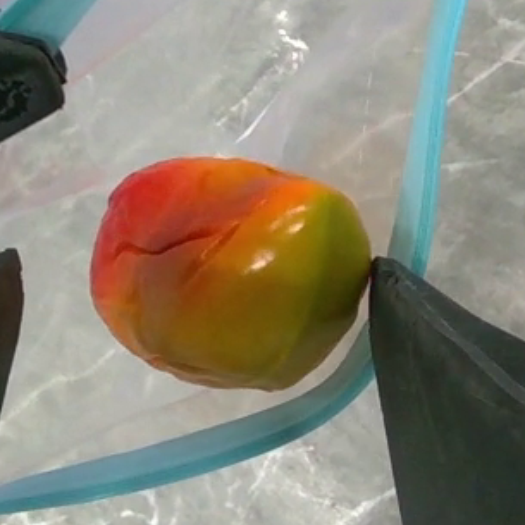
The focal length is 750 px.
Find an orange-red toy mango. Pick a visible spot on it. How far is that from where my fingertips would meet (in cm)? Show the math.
Where the fingertips would meet: at (191, 271), depth ~ 14.9 cm
Orange-red toy mango: at (229, 262), depth ~ 13.7 cm
Ahead = object depth - fingertip depth = 13.7 - 14.9 = -1.2 cm
Right of the fingertips ~ 0.8 cm
Down from the fingertips ~ -0.3 cm
Distance = sqrt(ahead**2 + right**2 + down**2) = sqrt((-1.2)**2 + 0.8**2 + (-0.3)**2) = 1.5 cm
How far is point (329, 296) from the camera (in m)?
0.14
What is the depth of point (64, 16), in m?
0.13
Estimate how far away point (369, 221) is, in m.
0.33
